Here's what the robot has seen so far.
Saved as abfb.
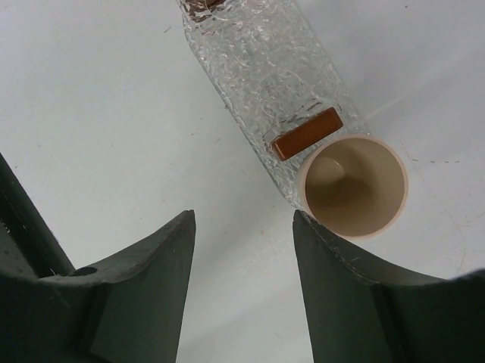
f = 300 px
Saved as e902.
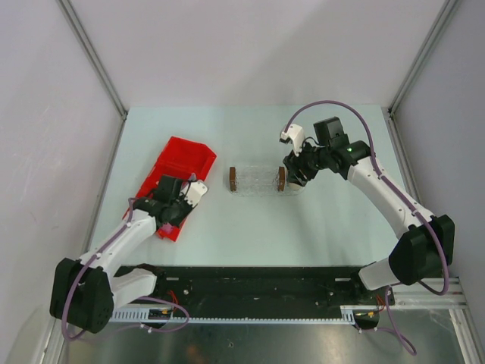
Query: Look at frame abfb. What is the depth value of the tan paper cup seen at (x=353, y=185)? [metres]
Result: 0.295m
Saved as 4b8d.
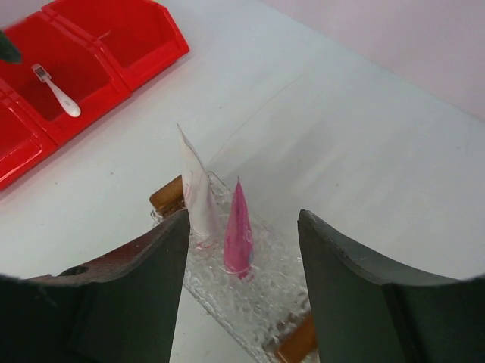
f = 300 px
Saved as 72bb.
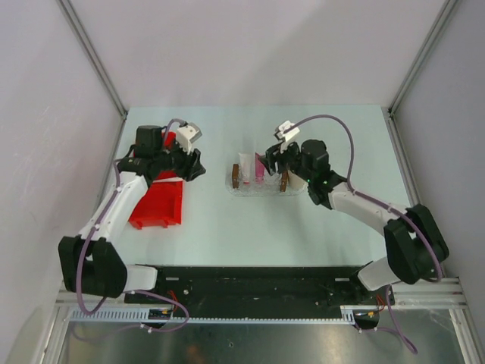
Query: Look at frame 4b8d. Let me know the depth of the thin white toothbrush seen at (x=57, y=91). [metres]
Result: 0.406m
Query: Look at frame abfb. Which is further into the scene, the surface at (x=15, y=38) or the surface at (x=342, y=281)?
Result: the surface at (x=15, y=38)
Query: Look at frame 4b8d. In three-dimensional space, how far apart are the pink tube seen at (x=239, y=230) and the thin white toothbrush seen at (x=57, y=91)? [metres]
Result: 0.360m
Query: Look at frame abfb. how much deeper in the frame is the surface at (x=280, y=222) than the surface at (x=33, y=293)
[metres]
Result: 0.288m
